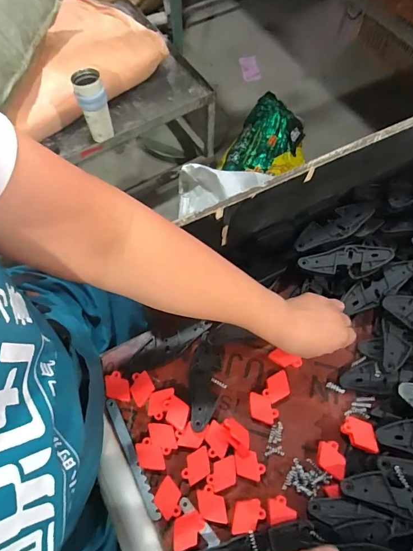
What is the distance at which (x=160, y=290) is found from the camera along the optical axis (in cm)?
33.2

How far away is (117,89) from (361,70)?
4.214 ft

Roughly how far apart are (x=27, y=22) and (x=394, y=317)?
119.1cm

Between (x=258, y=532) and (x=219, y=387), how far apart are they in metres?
0.163

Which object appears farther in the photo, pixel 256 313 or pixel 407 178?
pixel 407 178

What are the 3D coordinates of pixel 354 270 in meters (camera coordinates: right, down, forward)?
(0.201, -0.005, 0.503)

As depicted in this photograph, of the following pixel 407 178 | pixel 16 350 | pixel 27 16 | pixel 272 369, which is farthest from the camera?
pixel 27 16

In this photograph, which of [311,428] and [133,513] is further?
[311,428]

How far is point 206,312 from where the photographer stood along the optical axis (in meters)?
0.368

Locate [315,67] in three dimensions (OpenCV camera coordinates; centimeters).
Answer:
(58.6, -111.8, 204.2)

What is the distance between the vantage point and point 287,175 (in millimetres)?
429

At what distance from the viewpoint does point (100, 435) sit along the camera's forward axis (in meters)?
0.431

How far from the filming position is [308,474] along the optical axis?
1.375 ft

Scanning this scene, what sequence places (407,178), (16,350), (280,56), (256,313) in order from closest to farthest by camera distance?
1. (16,350)
2. (256,313)
3. (407,178)
4. (280,56)

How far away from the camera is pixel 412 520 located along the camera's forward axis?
37.0 centimetres

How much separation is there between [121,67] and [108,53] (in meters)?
0.056

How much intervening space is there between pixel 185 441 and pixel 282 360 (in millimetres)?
161

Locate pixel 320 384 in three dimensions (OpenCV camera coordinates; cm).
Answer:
(14.9, 14.3, 47.1)

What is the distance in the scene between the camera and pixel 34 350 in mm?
245

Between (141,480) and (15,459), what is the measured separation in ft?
0.835

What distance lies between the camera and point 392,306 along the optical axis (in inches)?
18.92

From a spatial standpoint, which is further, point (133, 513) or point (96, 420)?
point (96, 420)

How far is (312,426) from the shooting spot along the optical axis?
0.450 metres
